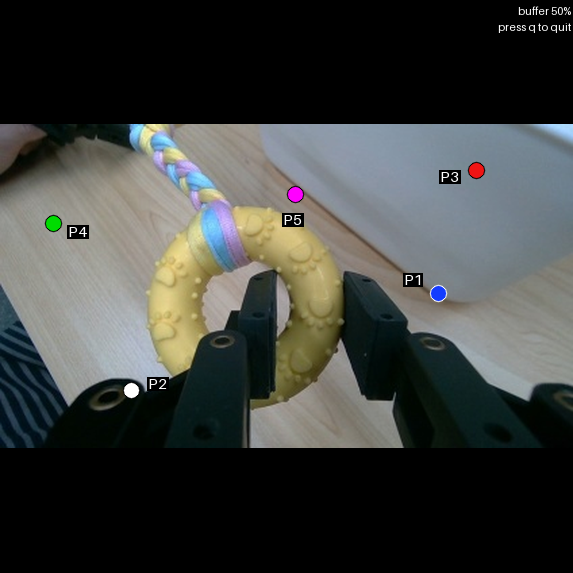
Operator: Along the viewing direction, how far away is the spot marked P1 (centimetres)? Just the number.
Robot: 21.8
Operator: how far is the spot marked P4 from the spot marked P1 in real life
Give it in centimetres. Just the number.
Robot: 34.8
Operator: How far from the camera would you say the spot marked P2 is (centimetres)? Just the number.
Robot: 5.9
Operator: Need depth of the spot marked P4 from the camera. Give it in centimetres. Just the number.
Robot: 27.9
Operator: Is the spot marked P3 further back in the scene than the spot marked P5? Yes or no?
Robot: No.
